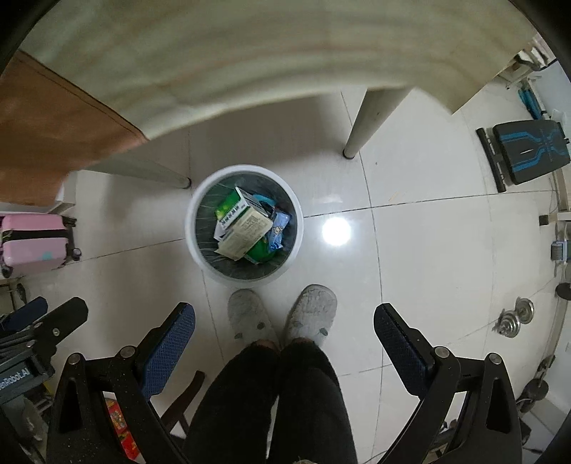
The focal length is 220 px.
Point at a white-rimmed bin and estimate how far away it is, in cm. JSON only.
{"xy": [242, 274], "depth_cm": 47.1}
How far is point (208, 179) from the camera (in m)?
0.433
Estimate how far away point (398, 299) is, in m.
0.659
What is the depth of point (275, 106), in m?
0.669
